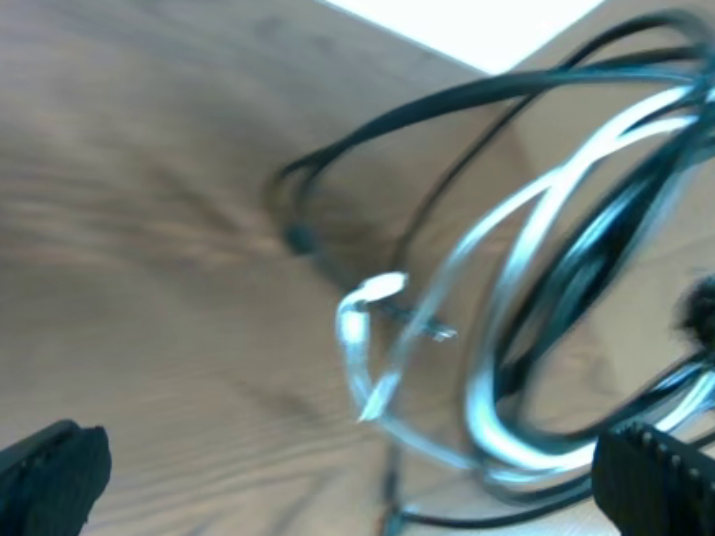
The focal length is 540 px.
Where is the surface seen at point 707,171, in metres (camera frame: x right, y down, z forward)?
(0.502, -0.138, 0.760)

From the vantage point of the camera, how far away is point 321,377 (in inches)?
17.72

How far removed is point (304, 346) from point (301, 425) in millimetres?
65

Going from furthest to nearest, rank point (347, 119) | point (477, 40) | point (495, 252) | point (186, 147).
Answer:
point (477, 40)
point (495, 252)
point (347, 119)
point (186, 147)

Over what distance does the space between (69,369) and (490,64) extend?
85.1 cm

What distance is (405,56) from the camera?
766 millimetres

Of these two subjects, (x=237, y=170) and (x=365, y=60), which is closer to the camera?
(x=237, y=170)

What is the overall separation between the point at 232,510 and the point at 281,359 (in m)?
0.117

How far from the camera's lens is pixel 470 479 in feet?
1.747

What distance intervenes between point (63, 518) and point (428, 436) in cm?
46.4

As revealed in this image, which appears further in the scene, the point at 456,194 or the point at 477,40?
the point at 477,40

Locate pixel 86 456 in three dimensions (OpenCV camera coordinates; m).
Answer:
(-0.044, 0.030, 0.085)

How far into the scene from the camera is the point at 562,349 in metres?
0.771

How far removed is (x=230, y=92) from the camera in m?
0.497

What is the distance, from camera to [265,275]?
0.447 m

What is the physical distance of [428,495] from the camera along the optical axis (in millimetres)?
485

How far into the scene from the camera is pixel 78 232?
1.153 feet

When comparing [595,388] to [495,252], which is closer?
[495,252]

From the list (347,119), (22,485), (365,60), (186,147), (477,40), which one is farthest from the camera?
(477,40)

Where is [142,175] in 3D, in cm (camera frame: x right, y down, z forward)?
(-16.2, -7.0, 40.0)

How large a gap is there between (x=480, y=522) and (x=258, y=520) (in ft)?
0.831

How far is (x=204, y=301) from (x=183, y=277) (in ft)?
0.079

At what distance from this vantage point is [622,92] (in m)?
0.836
